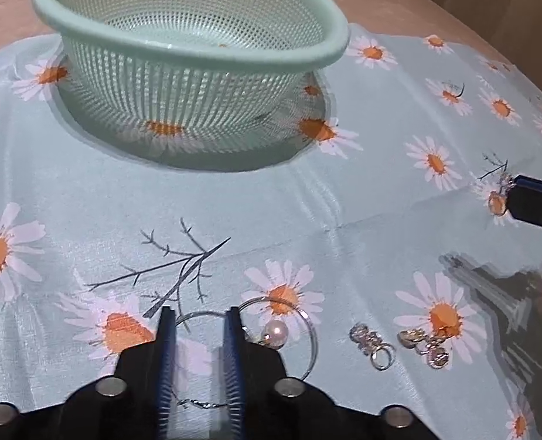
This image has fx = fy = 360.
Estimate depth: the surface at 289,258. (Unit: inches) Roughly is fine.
7 in
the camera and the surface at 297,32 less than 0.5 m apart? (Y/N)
Y
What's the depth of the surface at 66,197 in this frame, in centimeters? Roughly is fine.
16 cm
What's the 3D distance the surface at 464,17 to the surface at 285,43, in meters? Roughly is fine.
1.29 m
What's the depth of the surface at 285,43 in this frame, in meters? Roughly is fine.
0.27 m
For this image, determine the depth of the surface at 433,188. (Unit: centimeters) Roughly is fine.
25 cm
